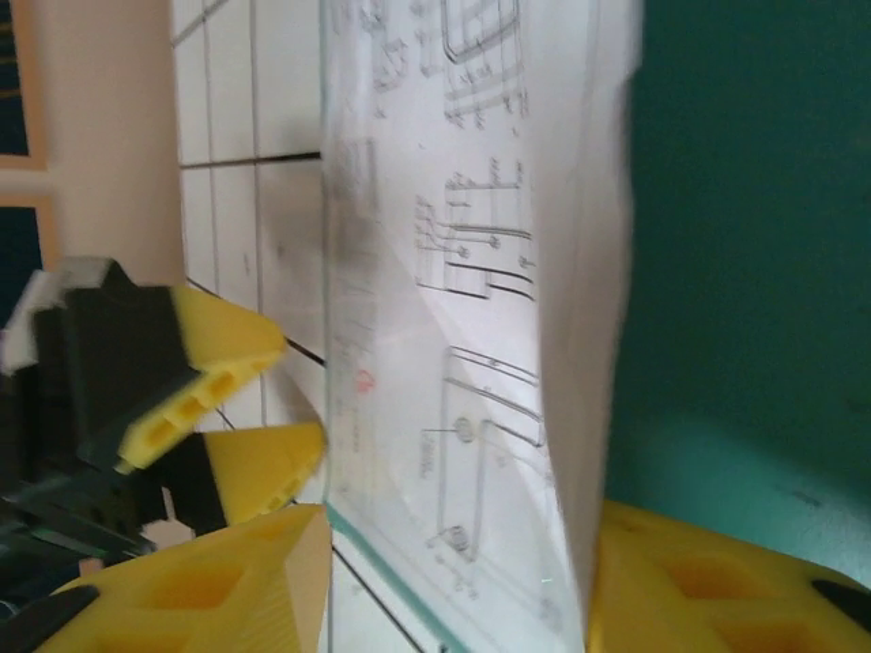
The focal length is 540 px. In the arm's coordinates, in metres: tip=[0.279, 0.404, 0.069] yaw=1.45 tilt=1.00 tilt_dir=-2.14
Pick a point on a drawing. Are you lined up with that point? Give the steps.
Drawing: pixel (477, 250)
Going straight down, the gripper lands at: (644, 463)
Error right in the image ≈ -0.057 m
Error up in the image ≈ 0.053 m
Image right, in the arm's axes = (cos(yaw), sin(yaw)) = (cos(1.45), sin(1.45)) = (0.121, 0.993)
Image up, in the arm's axes = (-sin(yaw), cos(yaw)) = (-0.993, 0.121)
Move = error right · image right + error up · image up = -0.057 · (0.121, 0.993) + 0.053 · (-0.993, 0.121) = (-0.060, -0.050) m
New position = tip + move = (0.279, 0.404) + (-0.060, -0.050) = (0.219, 0.354) m
Distance to move = √((-0.060)² + (-0.050)²) = 0.078 m
Lined up (within 0.02 m)? 0.078 ≥ 0.02, so no
